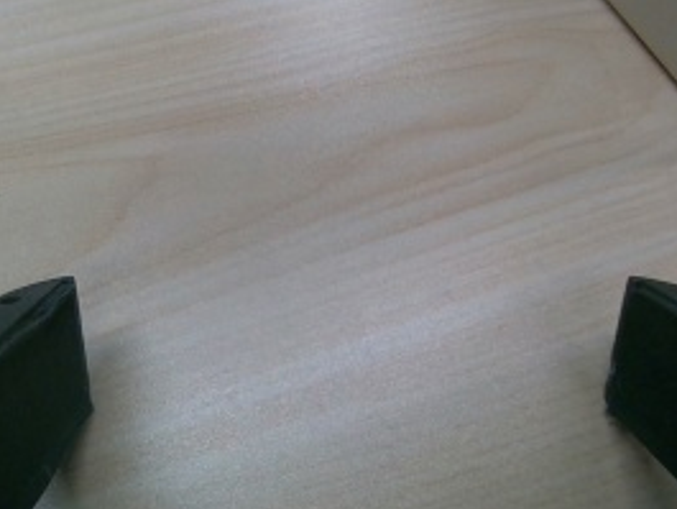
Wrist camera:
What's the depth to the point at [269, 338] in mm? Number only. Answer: 106
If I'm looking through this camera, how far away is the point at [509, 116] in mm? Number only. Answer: 138
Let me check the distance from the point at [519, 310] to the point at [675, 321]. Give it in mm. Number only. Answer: 39
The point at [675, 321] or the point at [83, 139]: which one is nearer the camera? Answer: point at [675, 321]
